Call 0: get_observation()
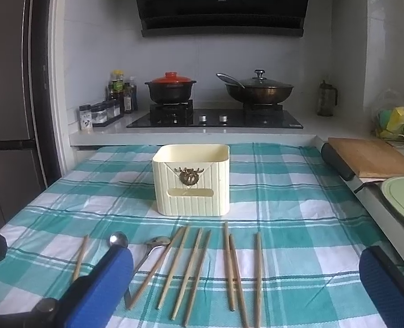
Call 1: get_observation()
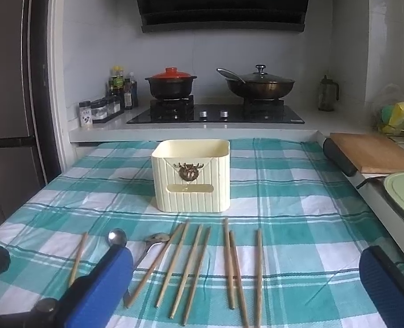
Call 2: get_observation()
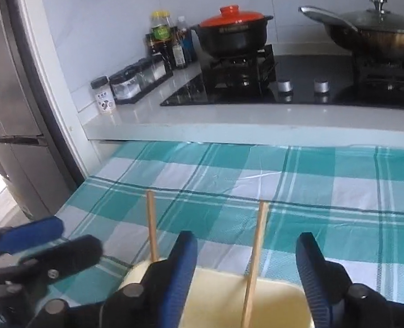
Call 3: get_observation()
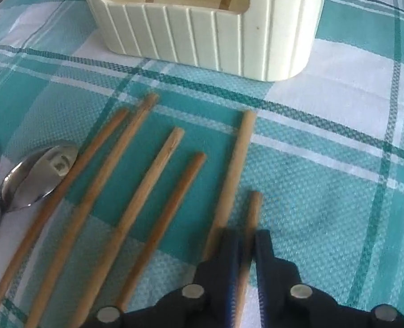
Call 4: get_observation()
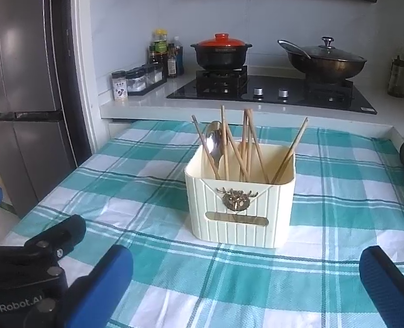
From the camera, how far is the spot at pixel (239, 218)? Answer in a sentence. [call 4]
It's roughly 0.405 m from the lens.
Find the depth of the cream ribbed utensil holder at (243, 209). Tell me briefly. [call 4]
About 0.390 m from the camera.
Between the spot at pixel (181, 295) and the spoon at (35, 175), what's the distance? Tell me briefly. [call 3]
0.133 m or so.
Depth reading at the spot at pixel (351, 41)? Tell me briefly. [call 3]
0.170 m, roughly.
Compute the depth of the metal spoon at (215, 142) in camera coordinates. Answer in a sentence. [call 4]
The metal spoon at (215, 142) sits about 0.478 m away.
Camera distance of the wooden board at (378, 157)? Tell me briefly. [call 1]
About 0.617 m from the camera.
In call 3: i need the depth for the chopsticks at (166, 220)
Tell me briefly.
0.132 m.
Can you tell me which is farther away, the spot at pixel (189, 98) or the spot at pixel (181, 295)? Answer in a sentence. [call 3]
The more distant is the spot at pixel (189, 98).
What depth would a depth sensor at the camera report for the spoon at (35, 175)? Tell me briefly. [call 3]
0.153 m from the camera.
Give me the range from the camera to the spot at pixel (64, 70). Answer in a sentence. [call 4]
It's about 0.890 m away.
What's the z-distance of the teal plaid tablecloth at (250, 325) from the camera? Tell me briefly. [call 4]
0.304 m.
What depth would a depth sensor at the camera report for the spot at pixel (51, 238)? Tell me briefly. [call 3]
0.137 m or so.
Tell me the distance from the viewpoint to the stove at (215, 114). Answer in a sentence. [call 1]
Its depth is about 1.228 m.
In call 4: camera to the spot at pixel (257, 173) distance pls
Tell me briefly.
Roughly 0.469 m from the viewpoint.
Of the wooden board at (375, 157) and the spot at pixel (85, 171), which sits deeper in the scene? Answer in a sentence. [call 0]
I'd go with the spot at pixel (85, 171).
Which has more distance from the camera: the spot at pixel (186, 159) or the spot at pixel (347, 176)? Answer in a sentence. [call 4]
I think the spot at pixel (186, 159).
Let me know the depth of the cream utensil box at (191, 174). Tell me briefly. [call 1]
About 0.551 m.
